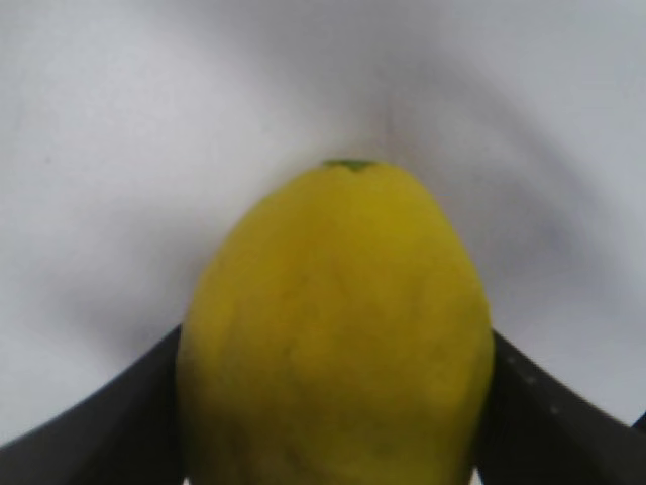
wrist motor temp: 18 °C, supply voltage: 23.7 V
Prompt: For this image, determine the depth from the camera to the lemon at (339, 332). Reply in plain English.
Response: The lemon at (339, 332) is at a depth of 3 inches.

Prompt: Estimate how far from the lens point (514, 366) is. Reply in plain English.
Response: The camera sees point (514, 366) at a depth of 4 inches.

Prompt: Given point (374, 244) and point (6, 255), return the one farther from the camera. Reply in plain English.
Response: Comparing point (6, 255) and point (374, 244), the more distant object is point (6, 255).

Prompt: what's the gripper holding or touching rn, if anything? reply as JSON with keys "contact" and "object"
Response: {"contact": "unclear", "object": "a rounded item right at the gripper, can't tell if it's gripped"}

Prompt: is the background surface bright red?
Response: no, it's pale grey-white

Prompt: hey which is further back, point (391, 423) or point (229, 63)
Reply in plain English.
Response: Comparing point (229, 63) and point (391, 423), the more distant object is point (229, 63).

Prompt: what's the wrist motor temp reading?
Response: The wrist motor temp is 18 °C.

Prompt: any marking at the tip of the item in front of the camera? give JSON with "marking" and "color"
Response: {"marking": "small patch at the tip", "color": "green"}

